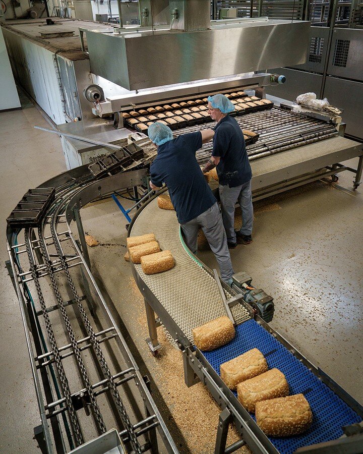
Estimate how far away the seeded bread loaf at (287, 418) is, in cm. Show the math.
Opposite edges: (255, 416), (312, 416)
True span ≈ 24.2 cm
Span in pixels = 312 − 255 = 57 px
Focal length ≈ 350 px
Distance = focal length × true span / span in pixels = 350 × 24.2 / 57 = 148.6 cm
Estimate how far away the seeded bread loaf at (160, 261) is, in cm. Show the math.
Opposite edges: (141, 267), (174, 258)
True span ≈ 23.1 cm
Span in pixels = √((174 − 141)² + (267 − 258)²) = 34 px
Distance = focal length × true span / span in pixels = 350 × 23.1 / 34 = 237.8 cm
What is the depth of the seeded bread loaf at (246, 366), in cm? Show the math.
Opposite edges: (222, 380), (263, 355)
True span ≈ 23.0 cm
Span in pixels = √((263 − 222)² + (380 − 355)²) = 48 px
Distance = focal length × true span / span in pixels = 350 × 23.0 / 48 = 167.7 cm
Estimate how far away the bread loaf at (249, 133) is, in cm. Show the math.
Opposite edges: (242, 131), (256, 133)
True span ≈ 17.8 cm
Span in pixels = √((256 − 242)² + (133 − 131)²) = 14 px
Distance = focal length × true span / span in pixels = 350 × 17.8 / 14 = 445.0 cm
